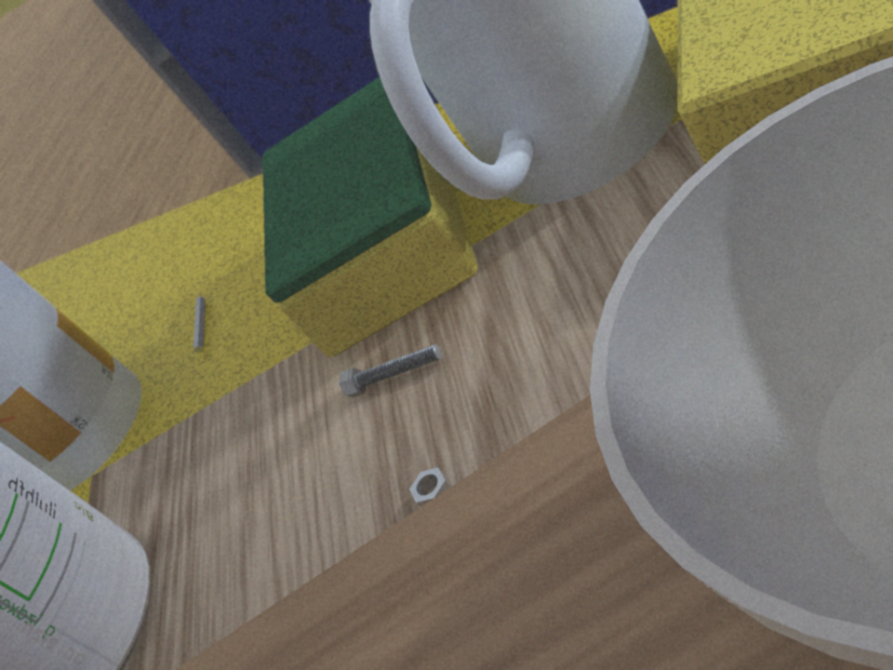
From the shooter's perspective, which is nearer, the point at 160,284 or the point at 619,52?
the point at 619,52

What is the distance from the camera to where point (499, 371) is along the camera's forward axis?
0.286 m

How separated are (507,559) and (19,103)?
15.031ft

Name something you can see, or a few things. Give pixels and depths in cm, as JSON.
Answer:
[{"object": "bolt", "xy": [363, 379], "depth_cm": 30.8}, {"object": "mug", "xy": [526, 90], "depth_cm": 29.2}]

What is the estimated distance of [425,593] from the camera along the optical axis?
0.231 meters

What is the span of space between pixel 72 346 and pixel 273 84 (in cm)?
51.9

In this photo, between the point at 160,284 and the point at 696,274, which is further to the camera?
the point at 160,284

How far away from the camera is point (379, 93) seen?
360 mm

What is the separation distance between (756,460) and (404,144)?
175 mm

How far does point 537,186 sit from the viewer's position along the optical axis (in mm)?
320

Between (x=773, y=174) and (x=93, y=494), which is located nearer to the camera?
(x=773, y=174)

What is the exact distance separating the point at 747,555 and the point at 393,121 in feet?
0.705

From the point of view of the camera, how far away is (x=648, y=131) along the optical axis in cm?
31.1

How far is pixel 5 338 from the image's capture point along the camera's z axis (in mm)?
338

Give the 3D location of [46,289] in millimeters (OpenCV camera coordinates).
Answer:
(-202, -23, 505)

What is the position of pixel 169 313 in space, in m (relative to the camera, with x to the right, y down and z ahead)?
(-0.116, -0.009, 0.417)

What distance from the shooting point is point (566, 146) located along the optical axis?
1.001 ft

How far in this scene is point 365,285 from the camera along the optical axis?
314mm
